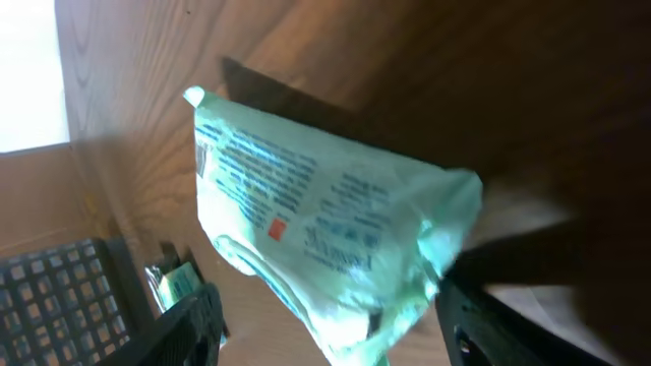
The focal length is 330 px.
Camera distance of the green packet?
A: 13.1 inches B: 6.7 inches C: 3.4 inches
C

Gripper needs to face the green packet. What's the shift across and up/down?
A: 0.0 inches to the right, 0.9 inches down B: 0.0 inches to the right, 0.9 inches up
B

